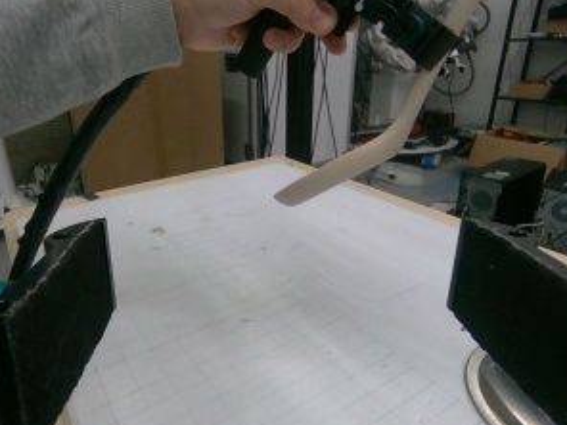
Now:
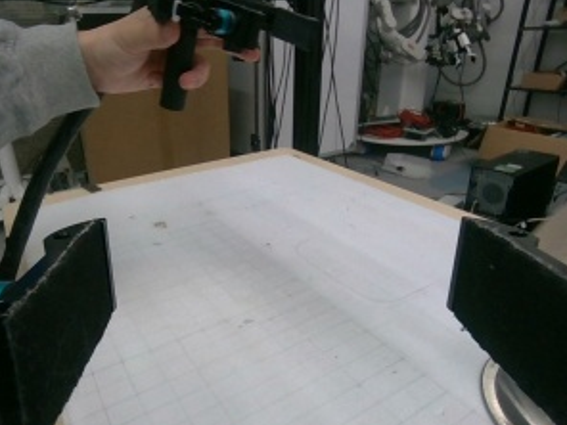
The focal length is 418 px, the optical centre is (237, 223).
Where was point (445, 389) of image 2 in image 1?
[432, 380]
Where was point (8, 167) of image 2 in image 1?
[3, 177]
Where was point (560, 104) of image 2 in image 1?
[546, 113]
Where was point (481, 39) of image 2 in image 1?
[469, 50]
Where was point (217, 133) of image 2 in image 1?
[211, 143]
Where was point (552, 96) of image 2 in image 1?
[539, 105]
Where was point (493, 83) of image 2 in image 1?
[481, 92]
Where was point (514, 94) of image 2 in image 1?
[502, 104]
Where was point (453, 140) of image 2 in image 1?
[443, 149]
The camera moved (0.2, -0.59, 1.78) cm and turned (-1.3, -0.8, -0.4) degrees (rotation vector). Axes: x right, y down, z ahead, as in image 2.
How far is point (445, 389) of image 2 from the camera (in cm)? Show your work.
Match in image 1: (432, 380)
Lens distortion: small
Without the rotation = (432, 380) rotated by (1.3, 0.8, 0.4) degrees = (436, 372)
Disparity in y = 372 − 389 = -17 px
Pixels from centre = 372 − 223 = 149 px
Depth = (focal length × move down − pixels from centre × move ahead) / disparity = (418 × (-0.59) − 149 × 1.78) / (-17) = (-246.62 − 265.22) / (-17) = -511.84 / (-17) = 30.1 cm
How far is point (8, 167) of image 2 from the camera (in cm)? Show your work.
Match in image 1: (3, 177)
Lens distortion: small
Without the rotation = (3, 177) rotated by (1.3, 0.8, 0.4) degrees = (10, 166)
Disparity in x = 10 − 8 = 2 px, too small to triangulate
Estimated depth ≈ 222.6 cm
